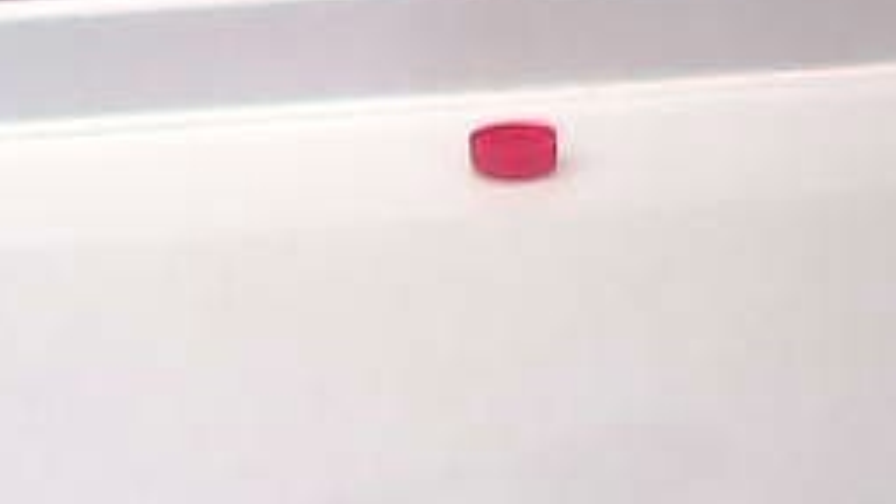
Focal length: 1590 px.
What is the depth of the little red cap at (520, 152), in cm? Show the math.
Actual size: about 3.3 cm
Endpoints: (470, 152), (558, 152)
Size in the image = 558 - 470 = 88 px
Distance = focal length * actual size / size in the image = 1590 * 3.3 / 88 = 59.6 cm
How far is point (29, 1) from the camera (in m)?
0.671
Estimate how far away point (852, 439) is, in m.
0.405
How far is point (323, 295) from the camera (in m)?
0.513
